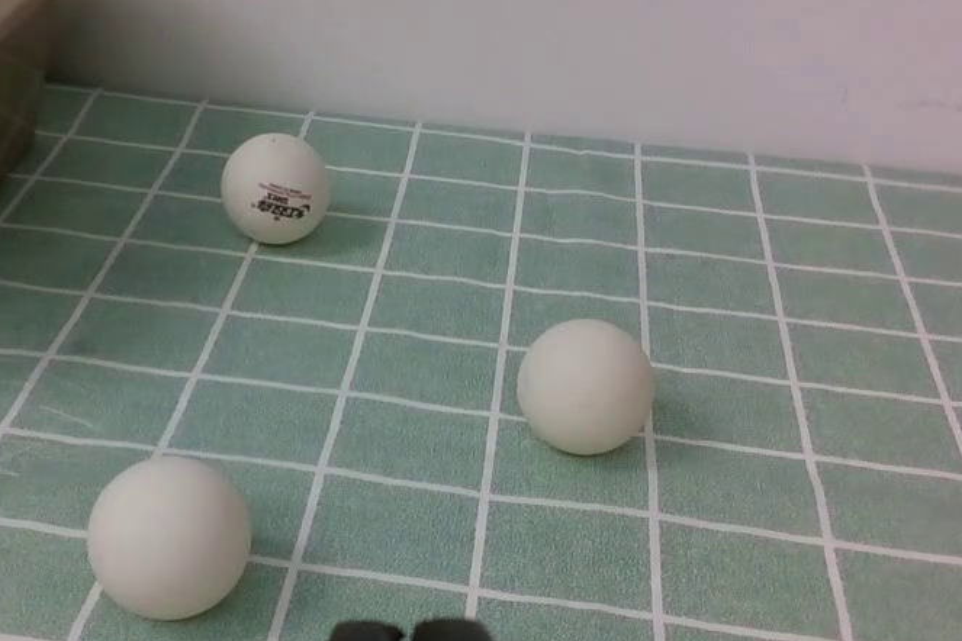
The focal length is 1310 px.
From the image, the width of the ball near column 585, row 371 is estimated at 3.9 cm.
